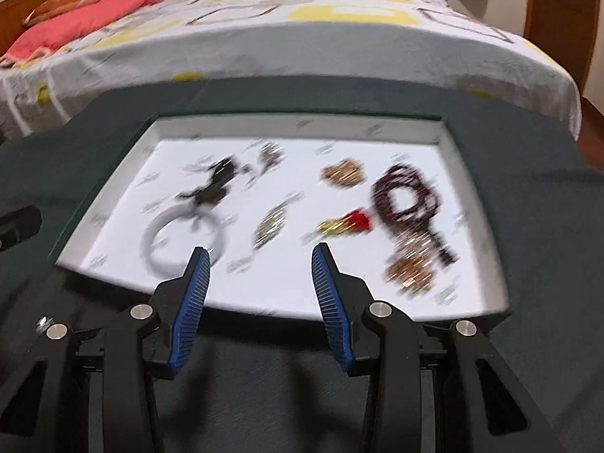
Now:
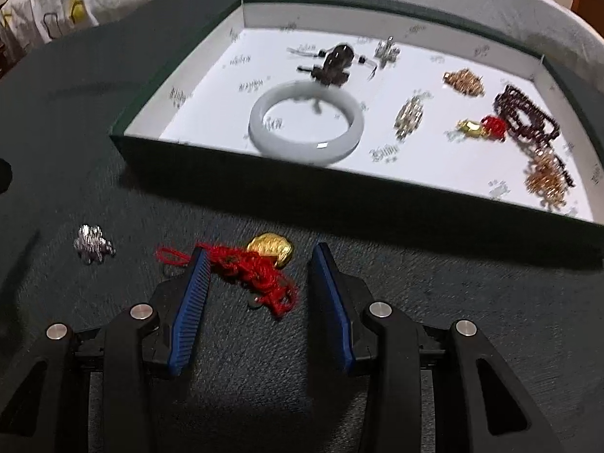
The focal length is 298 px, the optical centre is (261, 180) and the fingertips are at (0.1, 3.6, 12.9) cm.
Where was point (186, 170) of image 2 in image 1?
[94, 288]
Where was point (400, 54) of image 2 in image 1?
[283, 155]
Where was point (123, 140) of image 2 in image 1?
[55, 267]
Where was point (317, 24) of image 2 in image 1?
[218, 131]
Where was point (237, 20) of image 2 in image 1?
[151, 136]
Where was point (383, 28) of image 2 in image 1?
[275, 128]
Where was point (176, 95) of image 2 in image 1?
[98, 217]
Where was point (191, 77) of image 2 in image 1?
[111, 198]
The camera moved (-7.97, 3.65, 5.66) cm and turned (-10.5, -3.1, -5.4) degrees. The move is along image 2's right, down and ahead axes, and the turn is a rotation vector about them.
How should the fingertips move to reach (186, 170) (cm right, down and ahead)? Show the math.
Same point in image 1: (94, 288)
Lens distortion: too large to triangulate
Estimated depth ≈ 14.5 cm
Right of the camera ≈ -3.8 cm
Down from the camera ≈ -0.5 cm
From the fingertips = (right, down, depth) - fingertips = (-3.8, -0.5, 14.5) - (0.1, 3.6, 12.9) = (-3.9, -4.1, 1.6) cm
If I closed now, would that point be between the fingertips? no
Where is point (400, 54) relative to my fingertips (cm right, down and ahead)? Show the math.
Same point in image 1: (283, 155)
Lens distortion: too large to triangulate
Estimated depth ≈ 23.1 cm
Right of the camera ≈ 12.6 cm
Down from the camera ≈ -11.4 cm
From the fingertips = (right, down, depth) - fingertips = (12.6, -11.4, 23.1) - (0.1, 3.6, 12.9) = (12.5, -15.0, 10.2) cm
If I closed now, would that point be between the fingertips? no
